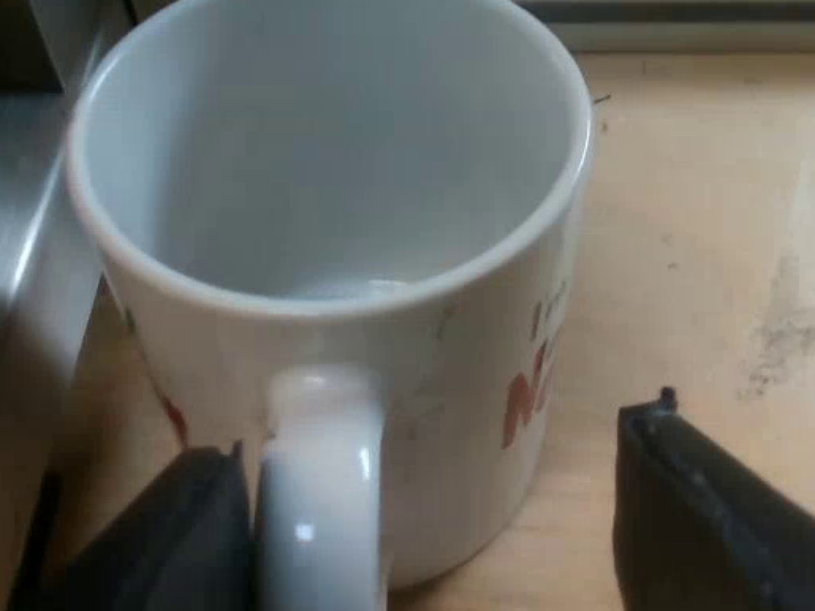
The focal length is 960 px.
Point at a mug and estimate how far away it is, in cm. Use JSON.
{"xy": [328, 159], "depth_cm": 20.7}
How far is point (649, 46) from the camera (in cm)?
31.2
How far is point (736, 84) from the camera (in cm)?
30.6
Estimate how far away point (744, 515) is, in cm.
8.7
